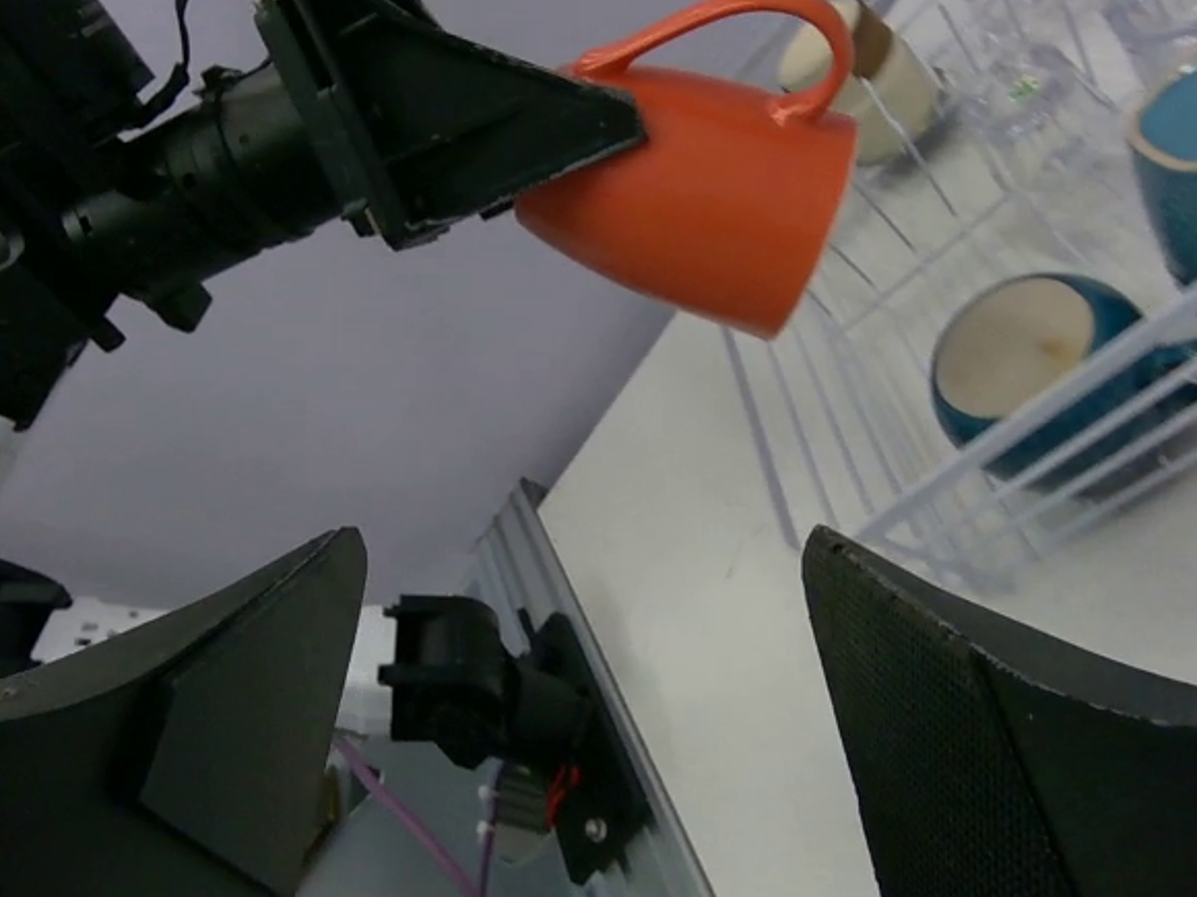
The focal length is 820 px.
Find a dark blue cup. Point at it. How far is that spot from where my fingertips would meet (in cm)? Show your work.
Where the fingertips would meet: pixel (578, 533), depth ~ 14.9 cm
Dark blue cup: pixel (1181, 122), depth ~ 25.4 cm
Ahead = object depth - fingertip depth = 25.4 - 14.9 = 10.5 cm
Right of the fingertips ~ 19.0 cm
Down from the fingertips ~ -11.7 cm
Total distance = sqrt(ahead**2 + right**2 + down**2) = sqrt(10.5**2 + 19.0**2 + (-11.7)**2) = 24.7 cm
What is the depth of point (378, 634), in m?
0.47
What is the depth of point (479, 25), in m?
0.61
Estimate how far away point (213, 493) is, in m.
0.72
